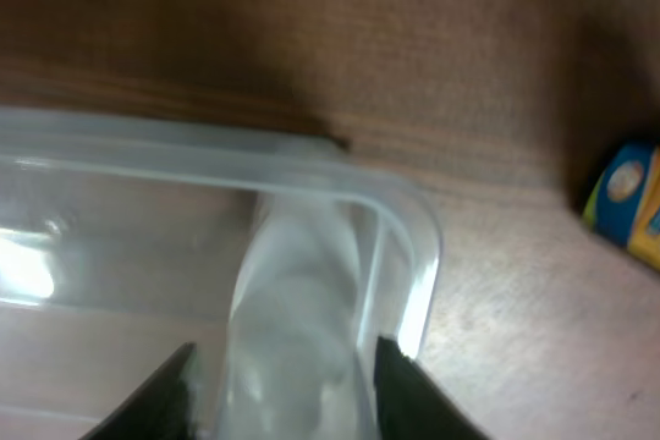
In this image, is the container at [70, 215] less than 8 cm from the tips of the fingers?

nope

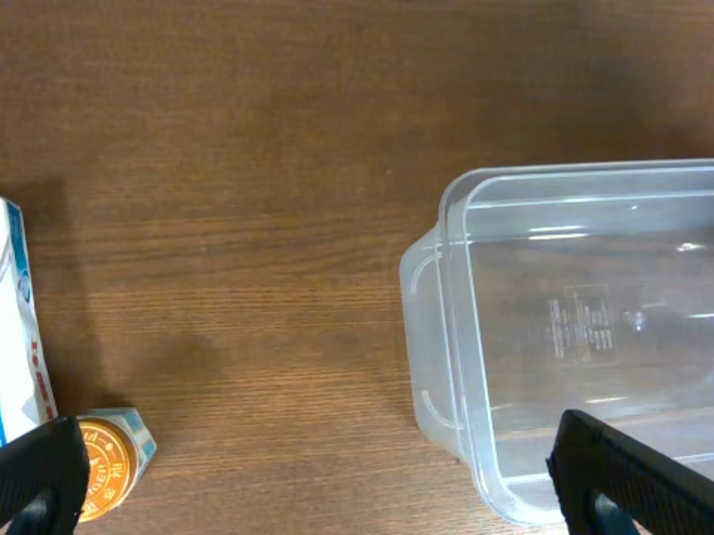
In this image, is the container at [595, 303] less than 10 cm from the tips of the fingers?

nope

